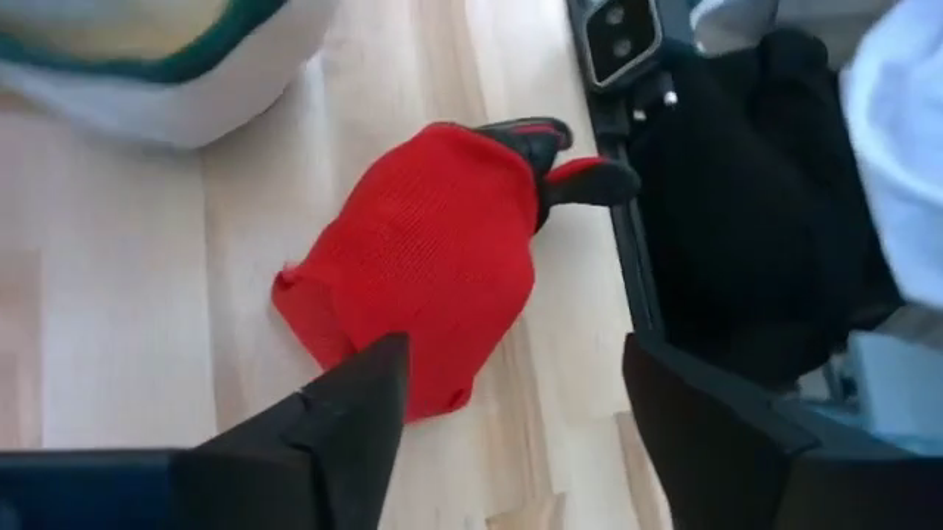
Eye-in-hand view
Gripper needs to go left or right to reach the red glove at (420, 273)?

left

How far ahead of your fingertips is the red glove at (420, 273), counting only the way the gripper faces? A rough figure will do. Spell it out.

four centimetres

